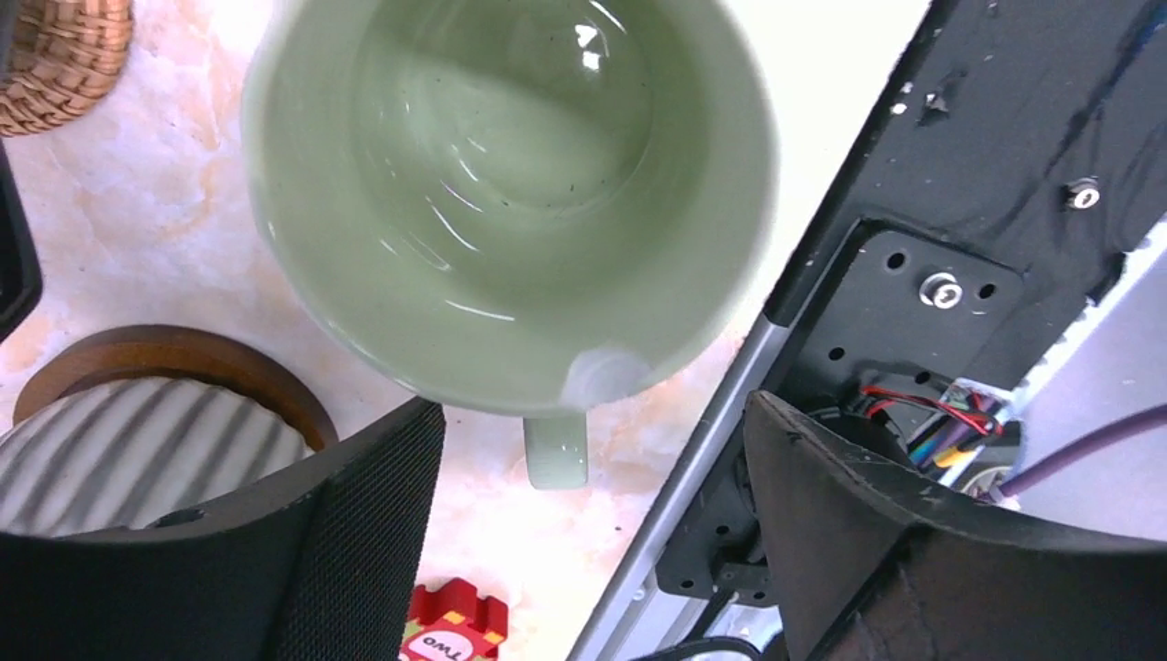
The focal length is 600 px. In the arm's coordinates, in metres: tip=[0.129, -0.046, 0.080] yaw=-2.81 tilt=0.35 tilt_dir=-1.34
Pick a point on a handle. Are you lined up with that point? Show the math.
Handle: at (552, 434)
Spot straight below the gripper: (593, 407)
Gap right in the image ≈ -0.009 m
Gap up in the image ≈ 0.003 m
Image right, in the arm's axes = (cos(yaw), sin(yaw)) = (cos(-2.81), sin(-2.81)) = (-0.946, -0.326)
Image up, in the arm's axes = (-sin(yaw), cos(yaw)) = (0.326, -0.946)
Move = gap right × image right + gap up × image up = -0.009 × (-0.946, -0.326) + 0.003 × (0.326, -0.946) = (0.009, 0.000) m
Goal = tip + move = (0.129, -0.046) + (0.009, 0.000) = (0.138, -0.046) m
Length of the move = √(0.009² + 0.000²) = 0.009 m
Lined up (within 0.02 m)? 0.009 < 0.02, so yes
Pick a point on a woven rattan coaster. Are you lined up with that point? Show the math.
Woven rattan coaster: at (70, 35)
Spot straight below the gripper: (593, 407)
Gap right in the image ≈ -0.136 m
Gap up in the image ≈ 0.081 m
Image right, in the arm's axes = (cos(yaw), sin(yaw)) = (cos(-2.81), sin(-2.81)) = (-0.946, -0.326)
Image up, in the arm's axes = (-sin(yaw), cos(yaw)) = (0.326, -0.946)
Move = gap right × image right + gap up × image up = -0.136 × (-0.946, -0.326) + 0.081 × (0.326, -0.946) = (0.155, -0.032) m
Goal = tip + move = (0.129, -0.046) + (0.155, -0.032) = (0.284, -0.078) m
Length of the move = √(0.155² + (-0.032)²) = 0.158 m
Lined up (within 0.02 m)? 0.158 ≥ 0.02, so no
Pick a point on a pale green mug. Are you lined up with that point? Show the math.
Pale green mug: at (512, 150)
Spot straight below the gripper: (593, 407)
Gap right in the image ≈ -0.022 m
Gap up in the image ≈ 0.049 m
Image right, in the arm's axes = (cos(yaw), sin(yaw)) = (cos(-2.81), sin(-2.81)) = (-0.946, -0.326)
Image up, in the arm's axes = (-sin(yaw), cos(yaw)) = (0.326, -0.946)
Move = gap right × image right + gap up × image up = -0.022 × (-0.946, -0.326) + 0.049 × (0.326, -0.946) = (0.037, -0.039) m
Goal = tip + move = (0.129, -0.046) + (0.037, -0.039) = (0.166, -0.085) m
Length of the move = √(0.037² + (-0.039)²) = 0.054 m
Lined up (within 0.02 m)? 0.054 ≥ 0.02, so no
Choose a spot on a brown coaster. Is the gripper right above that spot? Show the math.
Brown coaster: at (131, 351)
Spot straight below the gripper: (593, 407)
Gap right in the image ≈ -0.154 m
Gap up in the image ≈ -0.015 m, ignoring height (the point only appears above the landing spot because of the viewpoint)
Image right, in the arm's axes = (cos(yaw), sin(yaw)) = (cos(-2.81), sin(-2.81)) = (-0.946, -0.326)
Image up, in the arm's axes = (-sin(yaw), cos(yaw)) = (0.326, -0.946)
Move = gap right × image right + gap up × image up = -0.154 × (-0.946, -0.326) + (-0.015) × (0.326, -0.946) = (0.141, 0.064) m
Goal = tip + move = (0.129, -0.046) + (0.141, 0.064) = (0.270, 0.018) m
Length of the move = √(0.141² + 0.064²) = 0.155 m
Lined up (within 0.02 m)? 0.155 ≥ 0.02, so no
